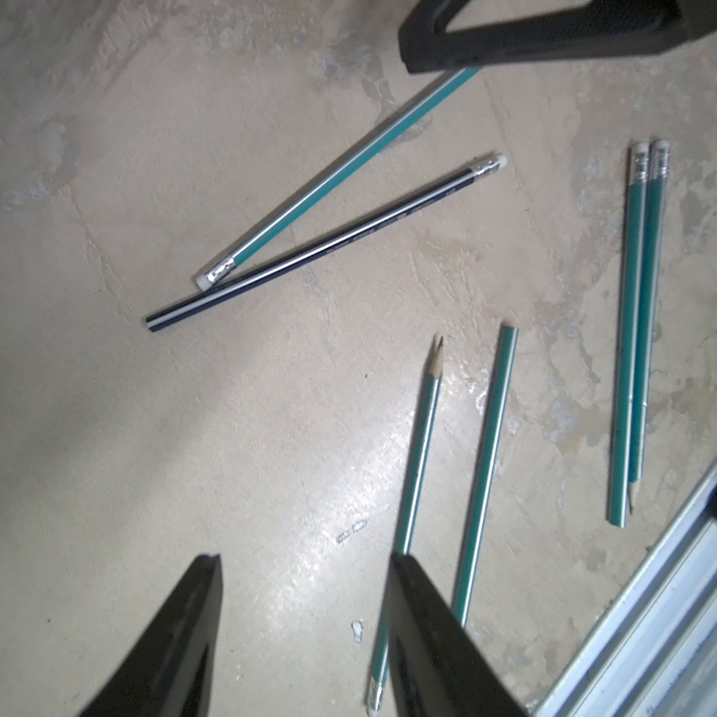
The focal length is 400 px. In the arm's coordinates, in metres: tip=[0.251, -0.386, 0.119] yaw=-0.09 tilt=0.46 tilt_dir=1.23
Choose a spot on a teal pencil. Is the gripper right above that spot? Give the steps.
Teal pencil: at (330, 180)
Going straight down, the gripper lands at: (288, 458)
Offset right in the image ≈ 0.021 m
Offset up in the image ≈ 0.122 m
Image right, in the arm's axes = (cos(yaw), sin(yaw)) = (cos(-0.09), sin(-0.09)) = (0.996, -0.090)
Image up, in the arm's axes = (-sin(yaw), cos(yaw)) = (0.090, 0.996)
Move = offset right × image right + offset up × image up = 0.021 × (0.996, -0.090) + 0.122 × (0.090, 0.996) = (0.032, 0.120) m
Goal = tip + move = (0.251, -0.386) + (0.032, 0.120) = (0.283, -0.266) m
Length of the move = √(0.032² + 0.120²) = 0.124 m
Lined up (within 0.02 m)? 0.124 ≥ 0.02, so no
